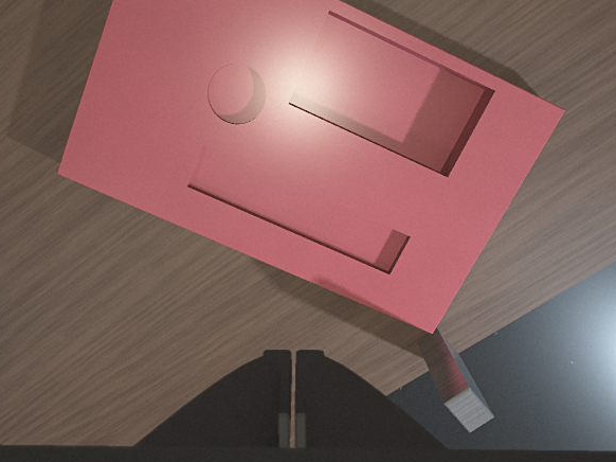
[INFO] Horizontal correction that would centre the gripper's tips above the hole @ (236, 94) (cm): 6.7 centimeters
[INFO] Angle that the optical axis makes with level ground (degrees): 72°
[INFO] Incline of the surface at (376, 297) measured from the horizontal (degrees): 0°
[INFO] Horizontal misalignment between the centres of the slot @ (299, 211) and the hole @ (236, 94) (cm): 6.7 centimeters
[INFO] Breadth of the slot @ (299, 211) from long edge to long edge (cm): 2.4 centimeters
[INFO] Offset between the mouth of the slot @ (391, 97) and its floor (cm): 1.5 centimeters
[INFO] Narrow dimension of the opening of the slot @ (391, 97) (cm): 4.7 centimeters
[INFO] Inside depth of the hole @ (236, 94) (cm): 0.4 centimeters
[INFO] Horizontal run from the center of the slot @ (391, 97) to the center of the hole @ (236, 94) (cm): 7.5 centimeters
